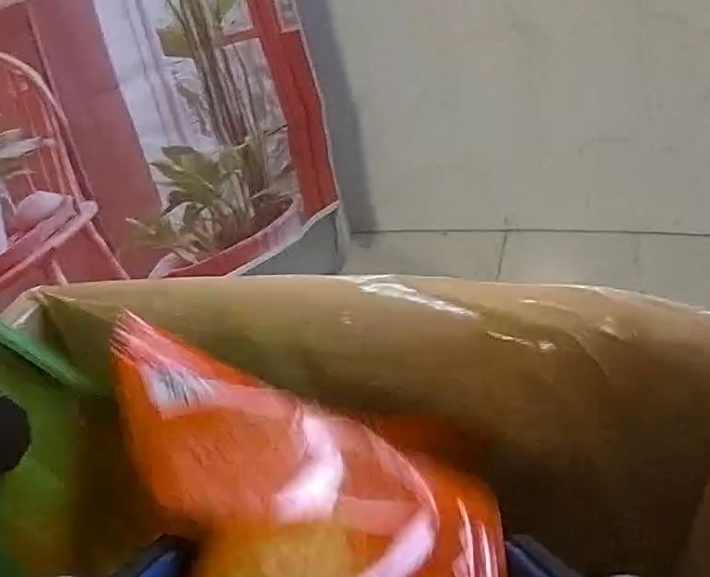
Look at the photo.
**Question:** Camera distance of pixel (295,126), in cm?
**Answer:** About 128.7 centimetres

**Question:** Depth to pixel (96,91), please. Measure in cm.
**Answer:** About 100.0 centimetres

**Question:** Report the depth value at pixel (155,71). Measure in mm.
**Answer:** About 1062 millimetres

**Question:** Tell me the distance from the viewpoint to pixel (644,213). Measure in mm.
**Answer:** About 1458 millimetres

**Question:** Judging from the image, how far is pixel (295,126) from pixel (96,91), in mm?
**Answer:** About 406 millimetres

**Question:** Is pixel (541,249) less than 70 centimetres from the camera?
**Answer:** No

